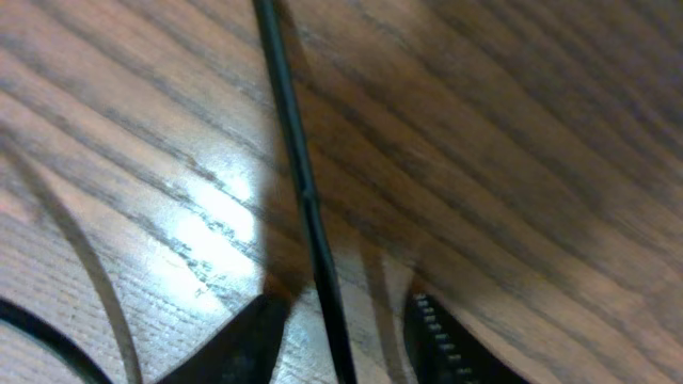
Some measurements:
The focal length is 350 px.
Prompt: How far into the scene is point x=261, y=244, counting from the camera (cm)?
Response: It's roughly 9.1 centimeters from the lens.

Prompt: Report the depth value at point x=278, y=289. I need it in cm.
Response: Close to 9.5 centimeters.

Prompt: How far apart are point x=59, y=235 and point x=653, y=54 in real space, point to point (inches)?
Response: It comes to 6.0 inches.

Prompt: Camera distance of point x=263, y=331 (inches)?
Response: Estimated at 3.4 inches.

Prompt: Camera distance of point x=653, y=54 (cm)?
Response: Approximately 7.8 centimeters.

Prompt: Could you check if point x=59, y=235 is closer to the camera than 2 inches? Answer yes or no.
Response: No.

